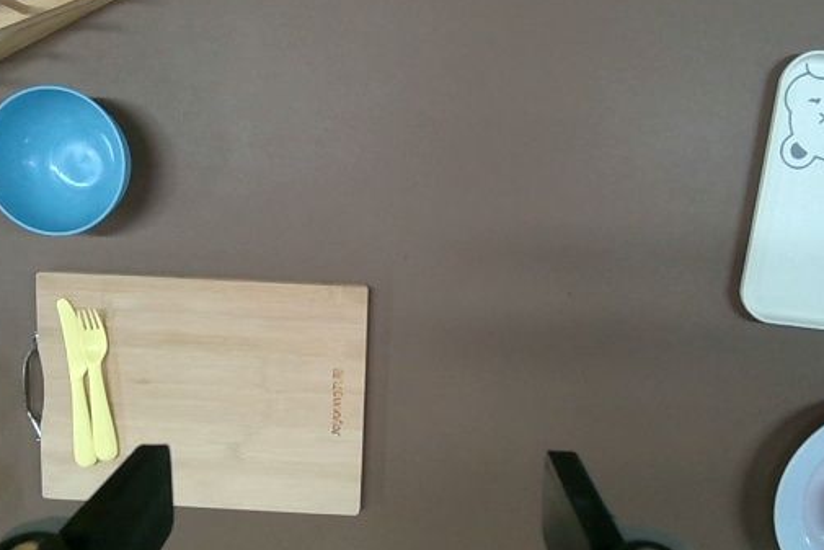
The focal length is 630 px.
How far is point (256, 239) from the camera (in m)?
0.63
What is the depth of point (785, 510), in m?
0.64
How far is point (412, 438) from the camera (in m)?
0.65
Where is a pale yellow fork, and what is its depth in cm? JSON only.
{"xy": [93, 337], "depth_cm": 62.6}
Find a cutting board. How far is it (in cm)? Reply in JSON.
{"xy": [239, 374], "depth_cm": 63.2}
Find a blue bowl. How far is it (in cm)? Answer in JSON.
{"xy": [54, 150], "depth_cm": 60.2}
